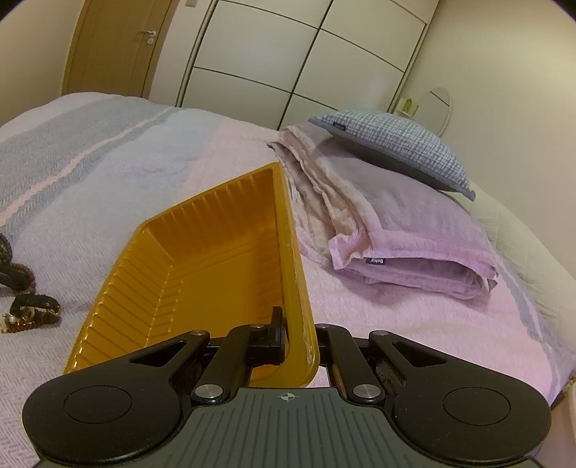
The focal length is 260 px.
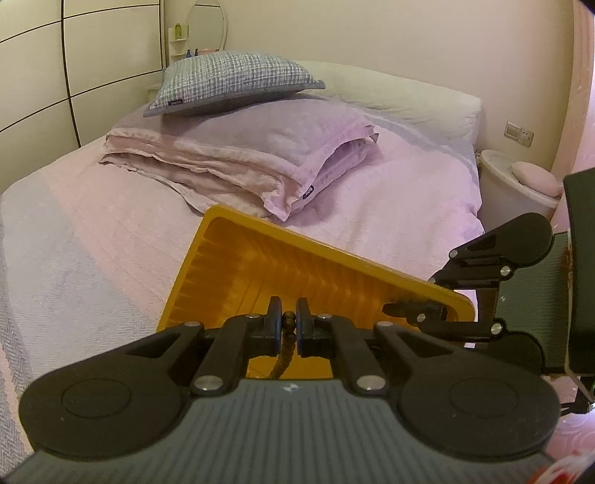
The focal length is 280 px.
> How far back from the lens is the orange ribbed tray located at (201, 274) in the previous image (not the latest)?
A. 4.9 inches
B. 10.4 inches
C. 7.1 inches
B.
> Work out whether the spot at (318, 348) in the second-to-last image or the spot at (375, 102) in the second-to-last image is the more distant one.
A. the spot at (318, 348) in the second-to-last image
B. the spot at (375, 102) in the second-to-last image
B.
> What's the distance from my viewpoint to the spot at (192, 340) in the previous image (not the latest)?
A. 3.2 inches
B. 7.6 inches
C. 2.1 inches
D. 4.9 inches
A.
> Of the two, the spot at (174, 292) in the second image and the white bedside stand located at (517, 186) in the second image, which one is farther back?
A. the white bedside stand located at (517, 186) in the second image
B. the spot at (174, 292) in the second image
A.
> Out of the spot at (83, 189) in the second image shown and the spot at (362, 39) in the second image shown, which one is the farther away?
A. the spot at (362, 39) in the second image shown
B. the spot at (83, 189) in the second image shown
A.
